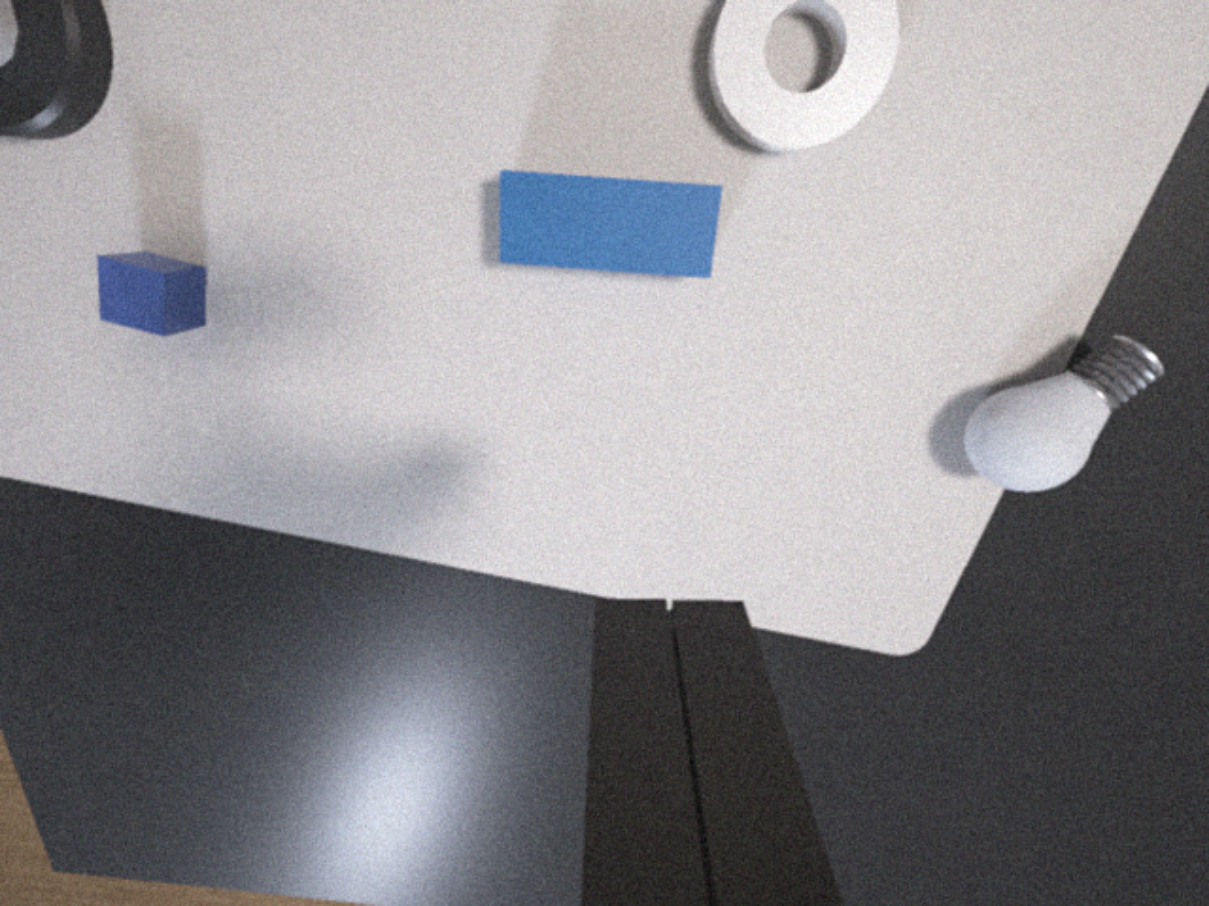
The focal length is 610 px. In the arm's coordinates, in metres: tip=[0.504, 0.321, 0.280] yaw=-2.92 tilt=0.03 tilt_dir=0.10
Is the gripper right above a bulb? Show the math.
Bulb: pixel (1055, 418)
Spot straight below the gripper: (645, 379)
Offset right in the picture ≈ 0.178 m
Offset up in the picture ≈ -0.001 m
Picture right, in the arm's axes = (cos(yaw), sin(yaw)) = (cos(-2.92), sin(-2.92)) = (-0.976, -0.220)
Picture up, in the arm's axes = (-sin(yaw), cos(yaw)) = (0.220, -0.976)
Move = offset right × picture right + offset up × picture up = 0.178 × (-0.976, -0.220) + (-0.001) × (0.220, -0.976) = (-0.174, -0.038) m
Target = tip + move = (0.504, 0.321) + (-0.174, -0.038) = (0.330, 0.283) m
Length of the move = √((-0.174)² + (-0.038)²) = 0.178 m
Lined up (within 0.02 m)? 0.178 ≥ 0.02, so no
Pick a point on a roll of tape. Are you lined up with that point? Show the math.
Roll of tape: pixel (809, 114)
Spot straight below the gripper: (645, 379)
Offset right in the picture ≈ 0.062 m
Offset up in the picture ≈ 0.117 m
Picture right, in the arm's axes = (cos(yaw), sin(yaw)) = (cos(-2.92), sin(-2.92)) = (-0.976, -0.220)
Picture up, in the arm's axes = (-sin(yaw), cos(yaw)) = (0.220, -0.976)
Move = offset right × picture right + offset up × picture up = 0.062 × (-0.976, -0.220) + 0.117 × (0.220, -0.976) = (-0.035, -0.128) m
Target = tip + move = (0.504, 0.321) + (-0.035, -0.128) = (0.469, 0.193) m
Length of the move = √((-0.035)² + (-0.128)²) = 0.133 m
Lined up (within 0.02 m)? 0.133 ≥ 0.02, so no
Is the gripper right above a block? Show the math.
Block: pixel (607, 223)
Spot straight below the gripper: (645, 379)
Offset right in the picture ≈ -0.019 m
Offset up in the picture ≈ 0.075 m
Picture right, in the arm's axes = (cos(yaw), sin(yaw)) = (cos(-2.92), sin(-2.92)) = (-0.976, -0.220)
Picture up, in the arm's axes = (-sin(yaw), cos(yaw)) = (0.220, -0.976)
Move = offset right × picture right + offset up × picture up = -0.019 × (-0.976, -0.220) + 0.075 × (0.220, -0.976) = (0.035, -0.069) m
Target = tip + move = (0.504, 0.321) + (0.035, -0.069) = (0.539, 0.252) m
Length of the move = √(0.035² + (-0.069)²) = 0.077 m
Lined up (within 0.02 m)? 0.077 ≥ 0.02, so no
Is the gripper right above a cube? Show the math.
Cube: pixel (152, 293)
Spot straight below the gripper: (645, 379)
Offset right in the picture ≈ -0.224 m
Offset up in the picture ≈ 0.043 m
Picture right, in the arm's axes = (cos(yaw), sin(yaw)) = (cos(-2.92), sin(-2.92)) = (-0.976, -0.220)
Picture up, in the arm's axes = (-sin(yaw), cos(yaw)) = (0.220, -0.976)
Move = offset right × picture right + offset up × picture up = -0.224 × (-0.976, -0.220) + 0.043 × (0.220, -0.976) = (0.228, 0.007) m
Target = tip + move = (0.504, 0.321) + (0.228, 0.007) = (0.732, 0.328) m
Length of the move = √(0.228² + 0.007²) = 0.228 m
Lined up (within 0.02 m)? 0.228 ≥ 0.02, so no
